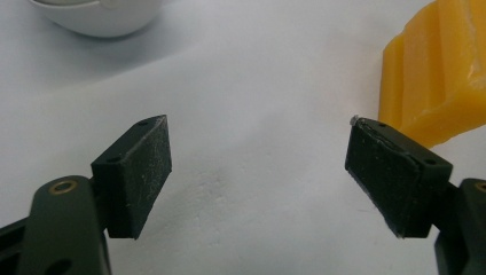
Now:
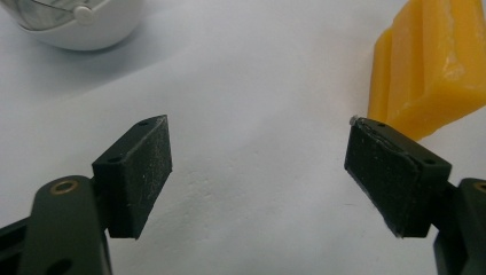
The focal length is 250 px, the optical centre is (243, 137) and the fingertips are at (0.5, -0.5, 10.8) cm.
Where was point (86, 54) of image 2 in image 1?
[100, 41]
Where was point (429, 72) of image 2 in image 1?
[451, 80]
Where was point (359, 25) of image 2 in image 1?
[369, 30]
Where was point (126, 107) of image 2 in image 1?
[134, 100]
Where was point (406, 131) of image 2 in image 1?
[419, 137]
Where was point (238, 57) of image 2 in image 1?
[249, 56]
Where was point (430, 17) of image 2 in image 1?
[449, 25]
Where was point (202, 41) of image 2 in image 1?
[215, 37]
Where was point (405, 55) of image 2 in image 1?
[421, 62]
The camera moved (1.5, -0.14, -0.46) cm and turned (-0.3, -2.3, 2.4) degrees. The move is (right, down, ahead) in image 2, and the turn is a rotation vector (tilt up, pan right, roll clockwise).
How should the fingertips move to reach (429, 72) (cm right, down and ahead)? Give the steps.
In image 1: (451, 80)
Lens distortion: small
With the camera's turn undone = (451, 80) rotated by (0.3, 2.3, -2.4) degrees = (466, 67)
Disparity in x = 466 - 429 = 37 px
Pixels from centre = 466 - 243 = 223 px
Depth = (focal length * move right - pixels from centre * move ahead) / disparity = (250 * 1.5 - 223 * (-0.46)) / 37 = (375 - (-102.58)) / 37 = 477.58 / 37 = 12.9 cm
Right of the camera = (x - centre x) * depth / focal length = (429 - 243) * 12.9 / 250 = 9.6 cm
Down from the camera = (y - centre y) * depth / focal length = (72 - 137) * 12.9 / 250 = -3.4 cm
Offset = (right, down, depth) - fingertips = (9.6, -3.4, 12.9) - (0.5, -0.5, 10.8) = (9.1, -2.9, 2.1) cm
Between the fingers? no
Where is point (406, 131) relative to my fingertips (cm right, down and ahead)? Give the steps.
In image 1: (419, 137)
Lens distortion: small
With the camera's turn undone = (419, 137) rotated by (0.3, 2.3, -2.4) degrees = (434, 128)
Disparity in x = 434 - 406 = 28 px
Pixels from centre = 434 - 243 = 191 px
Depth = (focal length * move right - pixels from centre * move ahead) / disparity = (250 * 1.5 - 191 * (-0.46)) / 28 = (375 - (-87.86)) / 28 = 462.86 / 28 = 16.5 cm
Right of the camera = (x - centre x) * depth / focal length = (406 - 243) * 16.5 / 250 = 10.8 cm
Down from the camera = (y - centre y) * depth / focal length = (131 - 137) * 16.5 / 250 = -0.4 cm
Offset = (right, down, depth) - fingertips = (10.8, -0.4, 16.5) - (0.5, -0.5, 10.8) = (10.3, 0.1, 5.7) cm
Between the fingers? no
